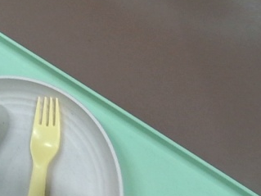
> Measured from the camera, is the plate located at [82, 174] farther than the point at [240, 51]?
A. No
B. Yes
A
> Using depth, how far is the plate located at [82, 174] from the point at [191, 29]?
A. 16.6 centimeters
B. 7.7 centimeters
A
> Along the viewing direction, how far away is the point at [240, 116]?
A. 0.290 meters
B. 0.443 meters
A
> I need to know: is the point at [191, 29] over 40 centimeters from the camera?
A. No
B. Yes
A
